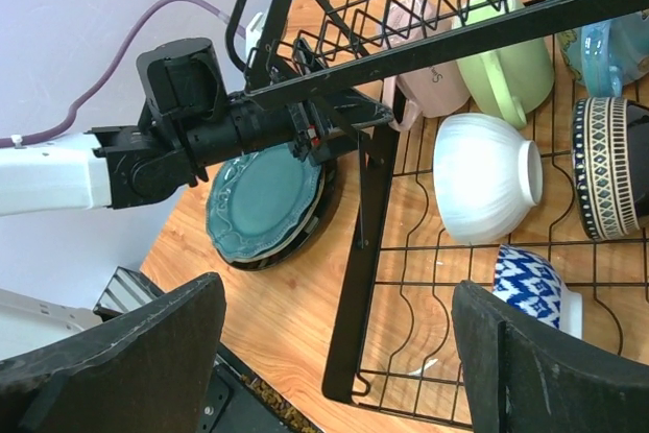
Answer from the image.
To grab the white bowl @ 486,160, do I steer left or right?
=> right
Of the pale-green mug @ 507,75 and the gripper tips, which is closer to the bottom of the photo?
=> the gripper tips
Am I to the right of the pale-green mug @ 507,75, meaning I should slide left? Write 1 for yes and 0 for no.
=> 0
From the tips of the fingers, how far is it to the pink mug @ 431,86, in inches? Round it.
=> around 14 in
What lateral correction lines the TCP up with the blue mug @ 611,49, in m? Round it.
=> 0.21 m to the right
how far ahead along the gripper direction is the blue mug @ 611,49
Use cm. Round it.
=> around 25 cm
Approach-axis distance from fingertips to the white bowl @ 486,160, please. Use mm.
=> around 185 mm
